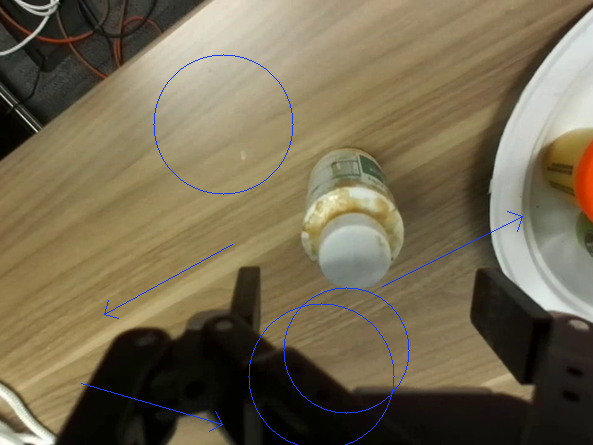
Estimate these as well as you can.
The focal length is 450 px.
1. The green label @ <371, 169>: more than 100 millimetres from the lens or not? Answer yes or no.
yes
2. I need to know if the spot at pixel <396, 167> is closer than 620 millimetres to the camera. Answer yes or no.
yes
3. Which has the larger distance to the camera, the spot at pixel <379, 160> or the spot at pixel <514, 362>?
spot at pixel <379, 160>
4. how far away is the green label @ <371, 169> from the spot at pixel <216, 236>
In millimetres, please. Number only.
108
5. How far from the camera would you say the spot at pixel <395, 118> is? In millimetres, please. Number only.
240
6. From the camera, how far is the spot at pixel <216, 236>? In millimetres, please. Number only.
273
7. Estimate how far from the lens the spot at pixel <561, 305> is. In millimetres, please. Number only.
255
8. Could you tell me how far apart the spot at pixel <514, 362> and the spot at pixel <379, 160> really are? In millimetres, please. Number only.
138
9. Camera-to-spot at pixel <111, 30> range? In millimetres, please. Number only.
1256
